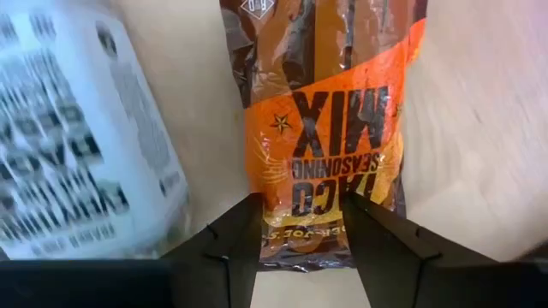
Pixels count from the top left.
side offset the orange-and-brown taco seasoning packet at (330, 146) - Right 0.7 cm
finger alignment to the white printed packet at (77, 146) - Left 5.8 cm; up 3.4 cm
